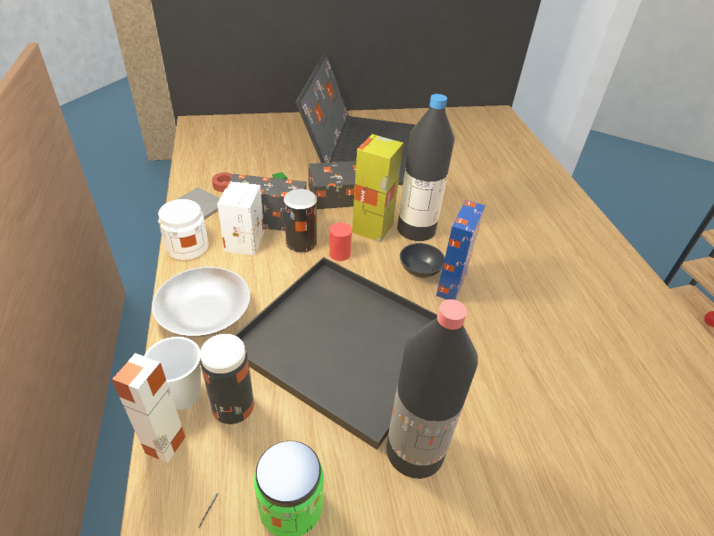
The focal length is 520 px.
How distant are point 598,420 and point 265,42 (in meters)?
1.210

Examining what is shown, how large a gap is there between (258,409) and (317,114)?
0.771 meters

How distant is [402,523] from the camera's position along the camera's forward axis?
0.695 metres

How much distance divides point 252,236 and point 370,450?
48.8cm

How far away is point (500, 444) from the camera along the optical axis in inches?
31.06

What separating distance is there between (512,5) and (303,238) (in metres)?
0.961

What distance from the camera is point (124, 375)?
24.67 inches

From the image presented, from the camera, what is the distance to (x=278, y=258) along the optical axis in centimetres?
106.9

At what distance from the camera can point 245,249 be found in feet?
3.489

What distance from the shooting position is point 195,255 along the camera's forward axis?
104.5cm

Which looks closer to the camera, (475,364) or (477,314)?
(475,364)

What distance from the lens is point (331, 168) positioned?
1.216m

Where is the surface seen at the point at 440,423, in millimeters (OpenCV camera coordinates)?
(104, 194, 642)

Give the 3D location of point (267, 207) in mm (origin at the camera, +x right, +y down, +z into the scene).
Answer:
(-191, -128, 1097)

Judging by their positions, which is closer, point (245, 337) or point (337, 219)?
point (245, 337)

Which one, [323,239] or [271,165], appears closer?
[323,239]

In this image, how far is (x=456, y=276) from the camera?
37.85 inches
